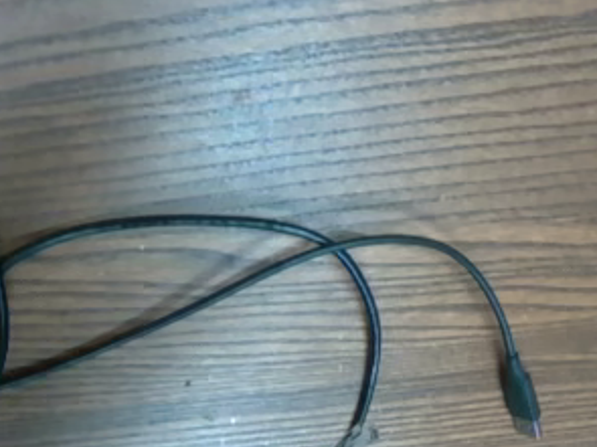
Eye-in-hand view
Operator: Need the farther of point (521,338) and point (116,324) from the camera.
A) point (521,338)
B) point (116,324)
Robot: A)
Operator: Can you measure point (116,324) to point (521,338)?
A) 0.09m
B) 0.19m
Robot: B)
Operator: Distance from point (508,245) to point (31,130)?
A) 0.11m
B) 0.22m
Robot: B)
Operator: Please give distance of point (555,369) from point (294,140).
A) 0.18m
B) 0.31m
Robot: A)
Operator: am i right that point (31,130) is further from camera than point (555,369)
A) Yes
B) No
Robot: B)
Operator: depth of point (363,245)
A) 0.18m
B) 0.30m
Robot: B)
